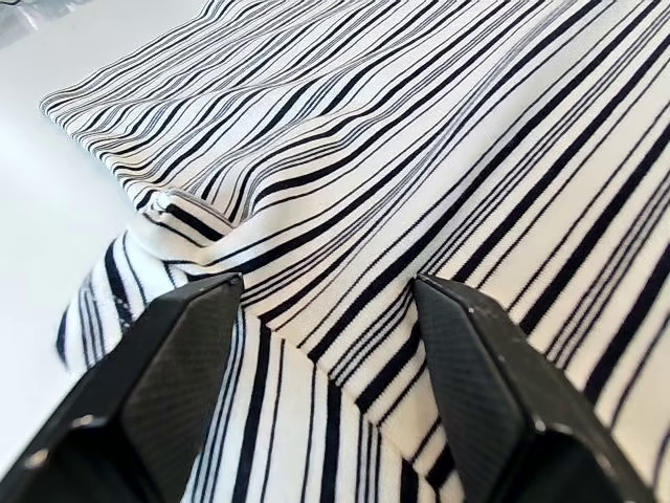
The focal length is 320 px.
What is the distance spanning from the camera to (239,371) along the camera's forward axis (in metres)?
0.09

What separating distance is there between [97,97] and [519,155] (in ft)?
0.93

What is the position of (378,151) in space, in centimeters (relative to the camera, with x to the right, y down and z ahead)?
(1.7, -4.9, 13.2)

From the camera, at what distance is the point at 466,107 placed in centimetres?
14.1

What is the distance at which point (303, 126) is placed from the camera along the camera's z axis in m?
0.15

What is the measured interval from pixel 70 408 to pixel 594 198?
14.3 centimetres

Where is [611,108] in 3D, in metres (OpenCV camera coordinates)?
(0.104, -0.061, 0.119)

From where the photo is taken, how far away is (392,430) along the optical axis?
8.3cm

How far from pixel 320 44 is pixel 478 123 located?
0.443 ft

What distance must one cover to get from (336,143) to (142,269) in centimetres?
9.1

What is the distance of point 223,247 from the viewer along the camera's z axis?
11.0 cm

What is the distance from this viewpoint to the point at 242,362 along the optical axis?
0.310ft

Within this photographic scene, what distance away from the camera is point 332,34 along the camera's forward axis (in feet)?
0.69

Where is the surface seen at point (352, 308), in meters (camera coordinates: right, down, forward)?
(0.005, 0.013, 0.101)

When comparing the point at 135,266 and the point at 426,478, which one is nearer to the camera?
the point at 426,478

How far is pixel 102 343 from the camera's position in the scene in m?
0.10

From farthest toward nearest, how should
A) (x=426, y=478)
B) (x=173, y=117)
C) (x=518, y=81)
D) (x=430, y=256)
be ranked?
(x=173, y=117) → (x=518, y=81) → (x=430, y=256) → (x=426, y=478)

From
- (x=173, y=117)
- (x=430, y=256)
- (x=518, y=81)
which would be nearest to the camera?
(x=430, y=256)

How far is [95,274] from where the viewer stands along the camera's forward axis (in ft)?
0.36

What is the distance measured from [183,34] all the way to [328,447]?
1.098ft

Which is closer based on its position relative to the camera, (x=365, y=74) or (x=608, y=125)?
(x=608, y=125)

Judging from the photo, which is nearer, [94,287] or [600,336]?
[600,336]

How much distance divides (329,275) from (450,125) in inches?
3.45
